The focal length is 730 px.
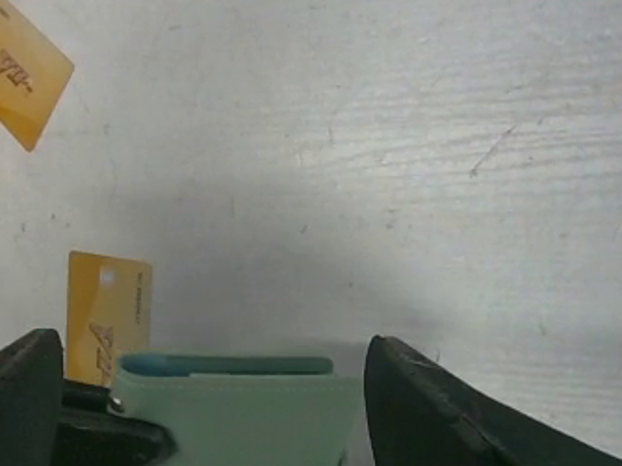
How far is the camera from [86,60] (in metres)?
0.35

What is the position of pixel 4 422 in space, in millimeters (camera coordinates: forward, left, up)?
(104, 46, -28)

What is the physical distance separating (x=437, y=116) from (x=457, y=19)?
3.4cm

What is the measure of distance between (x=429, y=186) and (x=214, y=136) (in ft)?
0.32

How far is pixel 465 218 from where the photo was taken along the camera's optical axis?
0.876 feet

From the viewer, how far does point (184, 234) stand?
32.4 centimetres

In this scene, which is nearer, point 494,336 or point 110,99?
point 494,336

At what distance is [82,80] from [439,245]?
0.19 metres

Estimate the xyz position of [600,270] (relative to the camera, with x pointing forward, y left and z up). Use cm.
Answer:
(24.8, -9.3, -1.2)

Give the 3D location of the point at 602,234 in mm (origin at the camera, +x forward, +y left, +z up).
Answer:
(247, -93, -1)

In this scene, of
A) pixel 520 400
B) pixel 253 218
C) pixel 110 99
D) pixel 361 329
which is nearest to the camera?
pixel 520 400

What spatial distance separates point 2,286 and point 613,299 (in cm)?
29.7

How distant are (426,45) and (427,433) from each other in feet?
0.63

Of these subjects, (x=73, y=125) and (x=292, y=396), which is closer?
(x=292, y=396)

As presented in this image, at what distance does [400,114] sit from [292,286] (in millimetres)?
81

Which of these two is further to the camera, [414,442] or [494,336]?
[494,336]

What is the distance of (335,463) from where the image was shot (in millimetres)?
255

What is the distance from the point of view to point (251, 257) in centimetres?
30.8

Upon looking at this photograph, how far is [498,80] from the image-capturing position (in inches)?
10.23

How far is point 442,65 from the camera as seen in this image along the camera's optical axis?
0.27 meters

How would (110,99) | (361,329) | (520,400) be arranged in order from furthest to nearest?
(110,99), (361,329), (520,400)

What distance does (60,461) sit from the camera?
22.2 cm

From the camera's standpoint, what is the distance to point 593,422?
250mm
